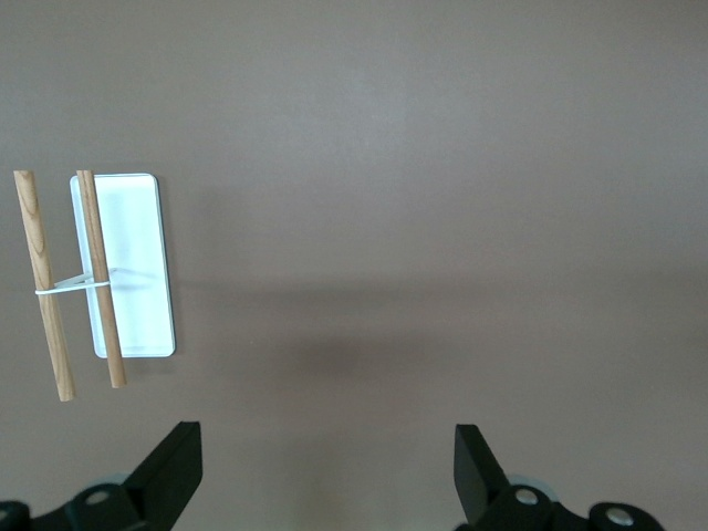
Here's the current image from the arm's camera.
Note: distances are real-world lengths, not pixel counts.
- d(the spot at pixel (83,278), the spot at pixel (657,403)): 758 mm
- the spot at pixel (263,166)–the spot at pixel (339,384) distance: 304 mm
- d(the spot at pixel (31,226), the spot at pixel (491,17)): 547 mm
